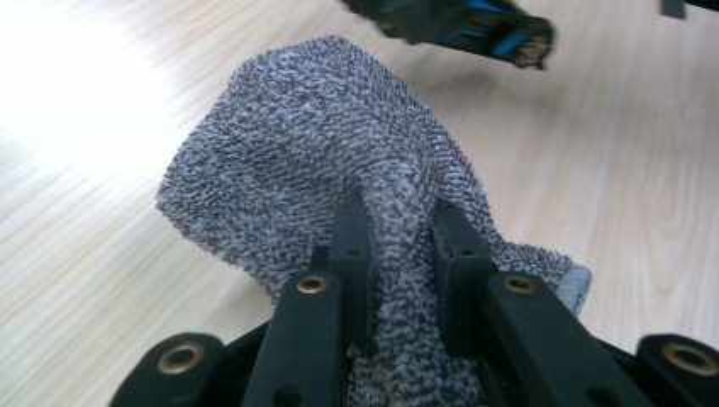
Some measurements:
Prompt: Would you say the surface at (161,109) or the surface at (455,367) is farther from the camera?
Response: The surface at (161,109).

Prompt: Give me the range from the camera to the surface at (446,260).
Response: Around 7.4 cm.

Prompt: Which is further into the scene, the surface at (299,29) or the surface at (394,126)?
Response: The surface at (299,29).

Prompt: Looking at this photo, what's the depth of the surface at (224,309)?
Response: Around 16.5 cm.

Prompt: Compute the norm of the vector from the surface at (446,260) to the surface at (161,109).
Response: Around 22.6 cm.

Prompt: What's the distance from my viewpoint to the surface at (117,155)?
Response: Around 21.1 cm.

